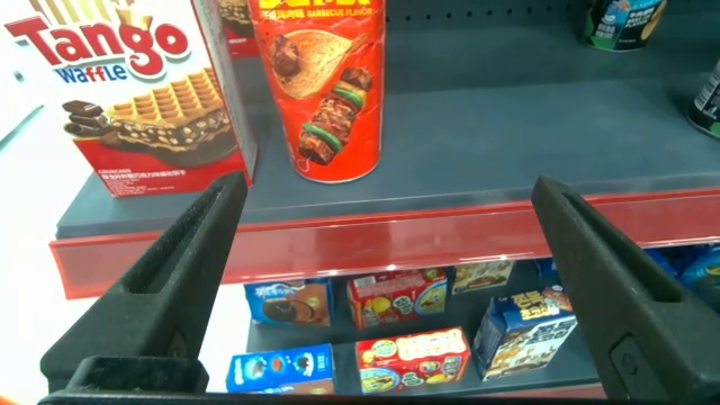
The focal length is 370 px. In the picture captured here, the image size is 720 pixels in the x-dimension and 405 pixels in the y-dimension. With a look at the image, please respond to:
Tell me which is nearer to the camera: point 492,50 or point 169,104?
point 169,104

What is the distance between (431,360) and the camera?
490 mm

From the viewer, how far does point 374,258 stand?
23.5 centimetres

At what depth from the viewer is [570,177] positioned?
0.805 ft

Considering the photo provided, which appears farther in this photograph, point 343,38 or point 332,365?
point 332,365

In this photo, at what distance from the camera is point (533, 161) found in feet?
0.84

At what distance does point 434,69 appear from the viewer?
356mm

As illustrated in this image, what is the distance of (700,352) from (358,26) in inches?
7.25

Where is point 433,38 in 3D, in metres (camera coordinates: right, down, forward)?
(0.081, -0.186, 0.406)

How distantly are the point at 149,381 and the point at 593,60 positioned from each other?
1.452 feet

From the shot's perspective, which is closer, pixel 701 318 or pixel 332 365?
pixel 701 318

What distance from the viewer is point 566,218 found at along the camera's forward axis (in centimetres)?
10.4

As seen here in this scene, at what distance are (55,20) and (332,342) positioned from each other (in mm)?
518

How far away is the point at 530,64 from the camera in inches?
14.21

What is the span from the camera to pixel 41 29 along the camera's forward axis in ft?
0.54

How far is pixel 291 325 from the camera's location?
595mm

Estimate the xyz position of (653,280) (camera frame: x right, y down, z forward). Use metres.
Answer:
(0.067, 0.017, 0.083)

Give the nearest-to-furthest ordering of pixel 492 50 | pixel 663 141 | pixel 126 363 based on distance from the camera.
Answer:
pixel 126 363
pixel 663 141
pixel 492 50

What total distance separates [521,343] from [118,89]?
1.644 ft

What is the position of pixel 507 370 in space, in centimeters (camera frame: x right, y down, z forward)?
(21.2, 23.7, 52.4)

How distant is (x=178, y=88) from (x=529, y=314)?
44.6 cm

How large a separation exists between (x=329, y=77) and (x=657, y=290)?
17.4 cm

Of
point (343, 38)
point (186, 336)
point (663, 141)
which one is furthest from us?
point (663, 141)
